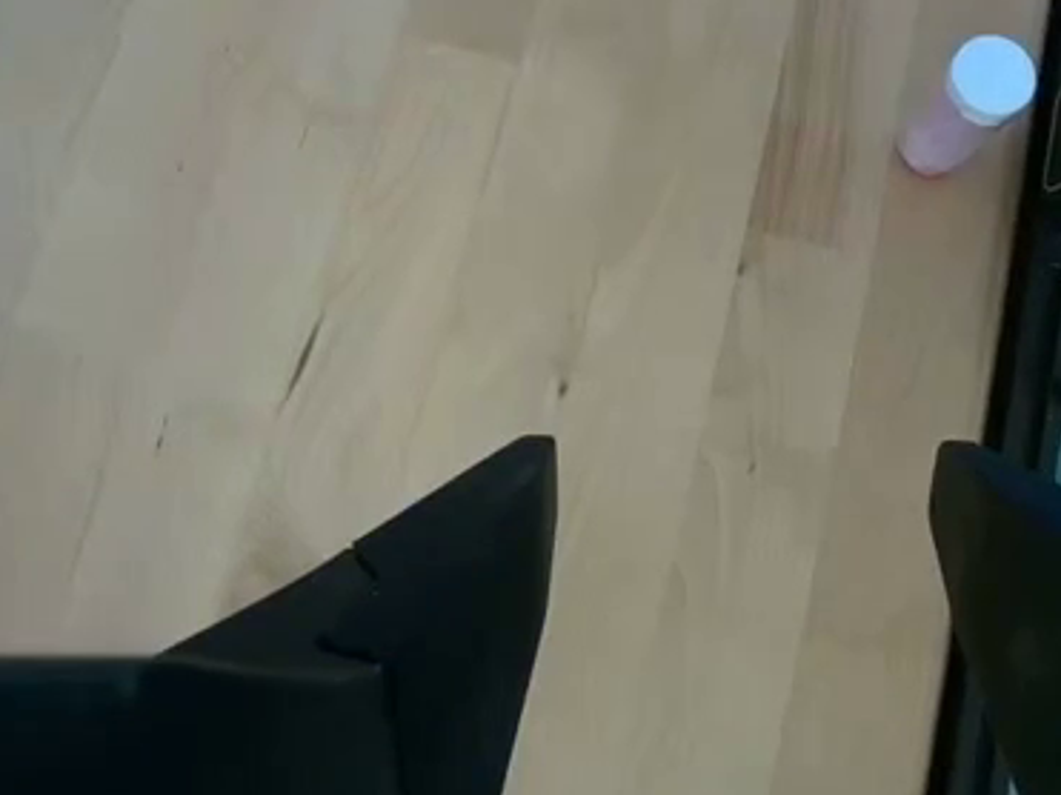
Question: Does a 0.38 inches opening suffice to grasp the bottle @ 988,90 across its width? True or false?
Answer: false

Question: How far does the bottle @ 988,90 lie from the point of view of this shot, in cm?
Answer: 28.2 centimeters from the camera.

